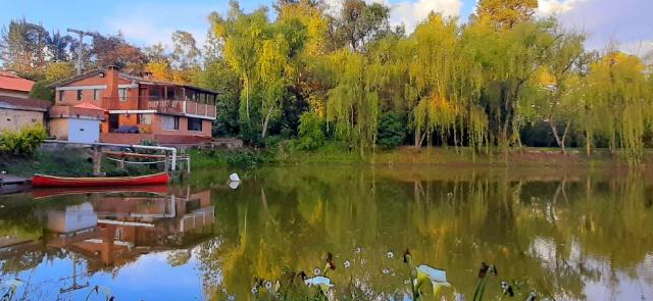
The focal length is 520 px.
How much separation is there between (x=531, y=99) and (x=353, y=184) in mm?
14835

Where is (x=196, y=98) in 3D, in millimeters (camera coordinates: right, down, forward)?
(-7623, -3056, 30100)

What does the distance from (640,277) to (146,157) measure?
19.3m

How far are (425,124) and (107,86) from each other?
59.7ft

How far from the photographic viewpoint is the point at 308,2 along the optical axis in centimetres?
3829

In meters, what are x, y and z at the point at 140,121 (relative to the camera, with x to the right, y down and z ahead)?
(-10.20, -1.57, 28.08)

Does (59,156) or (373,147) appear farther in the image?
(373,147)

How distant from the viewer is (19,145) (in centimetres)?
1681

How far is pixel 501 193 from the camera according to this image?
16.8m

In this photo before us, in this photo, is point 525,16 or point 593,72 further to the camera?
point 525,16

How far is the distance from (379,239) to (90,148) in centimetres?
1530

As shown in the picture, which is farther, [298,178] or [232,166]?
[232,166]

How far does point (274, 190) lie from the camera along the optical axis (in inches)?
668

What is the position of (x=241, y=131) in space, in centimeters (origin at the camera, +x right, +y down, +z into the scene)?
(-525, -121, 3175)

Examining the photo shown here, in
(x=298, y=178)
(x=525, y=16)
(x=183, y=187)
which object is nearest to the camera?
(x=183, y=187)

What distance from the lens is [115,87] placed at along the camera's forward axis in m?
28.6

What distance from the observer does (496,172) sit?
2634 cm

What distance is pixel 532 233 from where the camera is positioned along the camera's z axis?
31.8ft

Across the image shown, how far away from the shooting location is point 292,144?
31.0 metres

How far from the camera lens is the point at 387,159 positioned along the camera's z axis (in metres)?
30.7

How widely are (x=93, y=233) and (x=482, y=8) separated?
35062mm

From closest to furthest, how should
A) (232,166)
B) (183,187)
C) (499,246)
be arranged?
(499,246) < (183,187) < (232,166)

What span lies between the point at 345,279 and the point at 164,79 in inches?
1441
